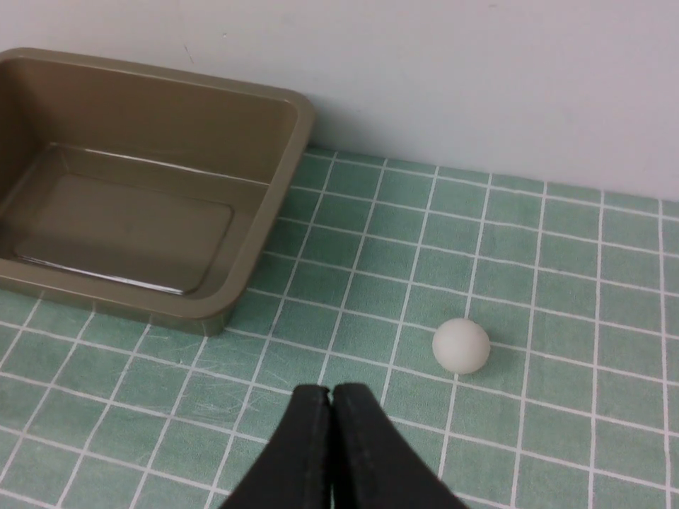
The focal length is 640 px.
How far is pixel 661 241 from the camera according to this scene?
0.554 m

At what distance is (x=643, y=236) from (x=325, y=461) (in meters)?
0.536

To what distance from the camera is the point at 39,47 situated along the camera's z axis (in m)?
0.604

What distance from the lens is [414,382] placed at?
0.476m

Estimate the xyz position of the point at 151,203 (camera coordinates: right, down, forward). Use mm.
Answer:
(-171, -46, 577)

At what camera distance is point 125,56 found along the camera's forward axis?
0.588 metres

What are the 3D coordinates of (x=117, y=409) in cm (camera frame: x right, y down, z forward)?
(-16.3, 11.4, 46.1)

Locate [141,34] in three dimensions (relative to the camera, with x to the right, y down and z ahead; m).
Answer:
(-0.174, -0.193, 0.560)

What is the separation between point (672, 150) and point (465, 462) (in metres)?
0.308

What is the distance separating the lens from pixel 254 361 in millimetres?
486

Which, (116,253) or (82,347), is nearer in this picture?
(82,347)

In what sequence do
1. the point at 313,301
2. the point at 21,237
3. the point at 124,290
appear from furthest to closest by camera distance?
the point at 21,237
the point at 313,301
the point at 124,290

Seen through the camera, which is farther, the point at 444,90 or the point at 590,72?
the point at 444,90

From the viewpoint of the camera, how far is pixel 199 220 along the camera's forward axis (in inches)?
22.26

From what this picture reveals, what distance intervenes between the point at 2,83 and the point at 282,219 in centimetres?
27.7

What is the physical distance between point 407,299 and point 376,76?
0.617ft

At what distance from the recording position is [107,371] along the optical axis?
1.573 feet

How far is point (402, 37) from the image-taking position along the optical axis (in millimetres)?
504

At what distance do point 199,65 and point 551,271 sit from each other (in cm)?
35.3

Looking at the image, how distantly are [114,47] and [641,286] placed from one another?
497 millimetres

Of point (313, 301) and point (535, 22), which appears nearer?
point (535, 22)

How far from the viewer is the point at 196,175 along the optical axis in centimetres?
59.7

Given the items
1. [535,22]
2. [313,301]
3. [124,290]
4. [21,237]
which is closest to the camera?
[124,290]
